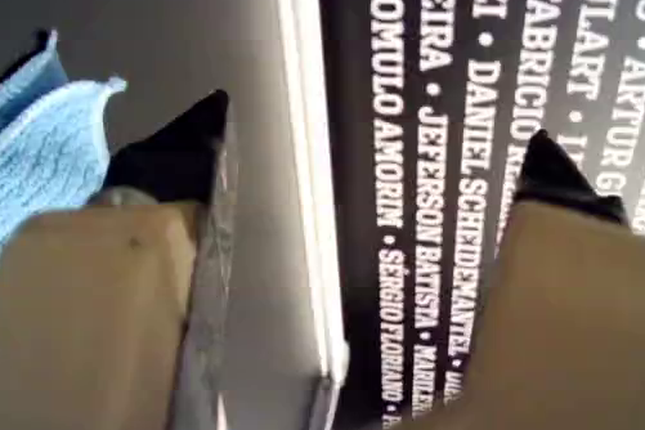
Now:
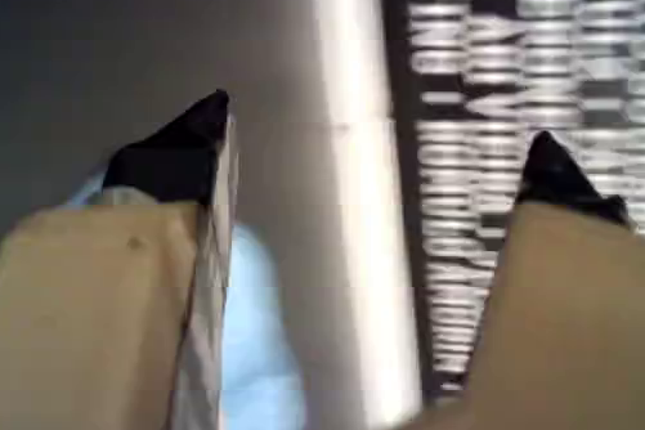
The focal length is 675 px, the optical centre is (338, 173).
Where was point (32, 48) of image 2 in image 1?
out of view
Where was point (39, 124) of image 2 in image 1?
out of view
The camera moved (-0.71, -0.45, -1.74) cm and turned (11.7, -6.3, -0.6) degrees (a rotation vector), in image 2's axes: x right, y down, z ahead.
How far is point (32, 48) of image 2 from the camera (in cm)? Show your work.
Same point in image 1: out of view, so can't triangulate
Estimated depth ≈ 24.9 cm
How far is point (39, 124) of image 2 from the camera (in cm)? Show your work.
Same point in image 1: out of view, so can't triangulate
Estimated depth ≈ 25.3 cm
